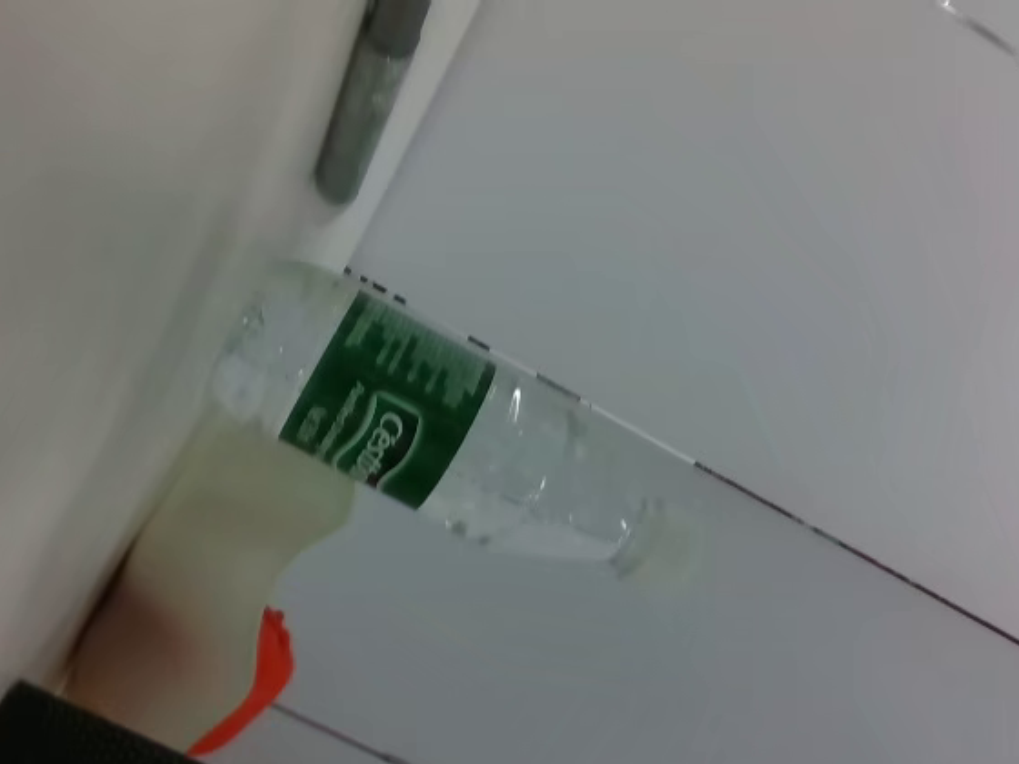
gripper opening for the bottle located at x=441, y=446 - 5.9 cm
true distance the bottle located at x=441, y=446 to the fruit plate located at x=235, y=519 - 8.2 cm
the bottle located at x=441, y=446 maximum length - 16.9 cm
